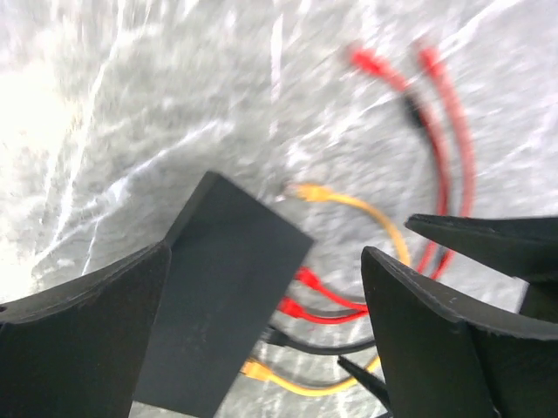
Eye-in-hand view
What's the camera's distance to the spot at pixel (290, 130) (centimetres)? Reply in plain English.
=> The spot at pixel (290, 130) lies at roughly 27.7 centimetres from the camera.
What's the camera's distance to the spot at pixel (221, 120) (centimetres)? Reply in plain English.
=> The spot at pixel (221, 120) lies at roughly 24.8 centimetres from the camera.
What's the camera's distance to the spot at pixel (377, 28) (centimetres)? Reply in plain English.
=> The spot at pixel (377, 28) lies at roughly 30.3 centimetres from the camera.
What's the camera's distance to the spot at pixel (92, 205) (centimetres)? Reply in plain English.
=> The spot at pixel (92, 205) lies at roughly 21.6 centimetres from the camera.
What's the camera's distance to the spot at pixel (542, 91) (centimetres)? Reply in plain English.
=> The spot at pixel (542, 91) lies at roughly 45.2 centimetres from the camera.
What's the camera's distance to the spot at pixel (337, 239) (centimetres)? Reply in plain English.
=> The spot at pixel (337, 239) lies at roughly 31.8 centimetres from the camera.
